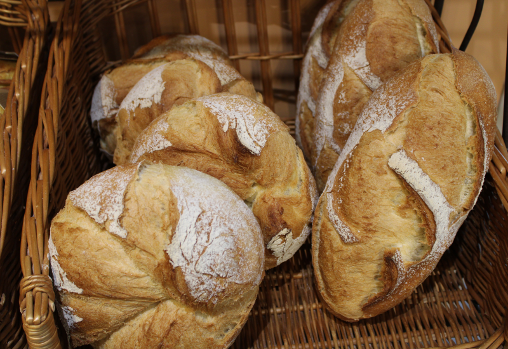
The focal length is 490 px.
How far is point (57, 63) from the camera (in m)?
0.50
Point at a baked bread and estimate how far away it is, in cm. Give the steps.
Location: (404, 184)
Edge pixels: (337, 315), (467, 54)
Size in the image = √((467 - 337)² + (315 - 54)²) = 292 px
Physical size ≈ 27.0 cm
Distance from the camera = focal length × physical size / size in the image = 490 × 27.0 / 292 = 45.3 cm
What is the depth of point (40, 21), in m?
0.50
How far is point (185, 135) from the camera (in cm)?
47.8
